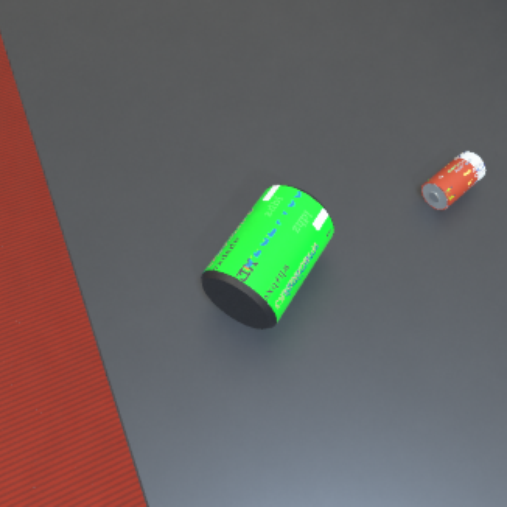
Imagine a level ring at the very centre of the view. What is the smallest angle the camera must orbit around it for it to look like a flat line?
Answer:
Roughly 59 deg.
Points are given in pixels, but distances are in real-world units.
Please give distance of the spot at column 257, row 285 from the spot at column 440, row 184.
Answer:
Roughly 222 millimeters.
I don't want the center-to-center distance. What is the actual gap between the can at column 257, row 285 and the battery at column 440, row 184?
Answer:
Roughly 116 millimeters.
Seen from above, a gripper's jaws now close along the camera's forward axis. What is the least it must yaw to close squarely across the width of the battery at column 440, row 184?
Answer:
Roughly 41 deg.
